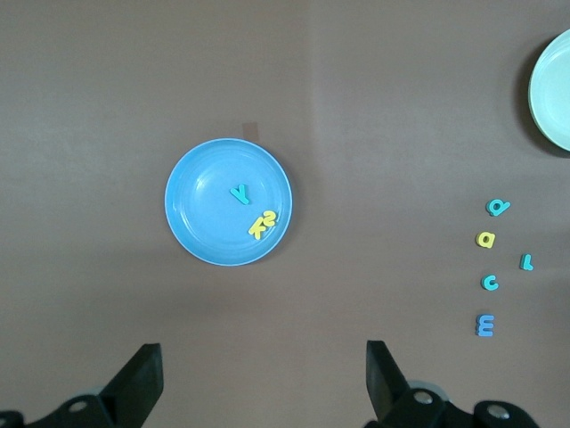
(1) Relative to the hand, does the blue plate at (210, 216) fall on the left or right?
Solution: left
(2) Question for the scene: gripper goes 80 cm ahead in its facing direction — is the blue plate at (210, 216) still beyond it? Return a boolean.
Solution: false
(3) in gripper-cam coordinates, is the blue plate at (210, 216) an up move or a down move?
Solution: up
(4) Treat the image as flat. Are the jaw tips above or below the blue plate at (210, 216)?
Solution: below
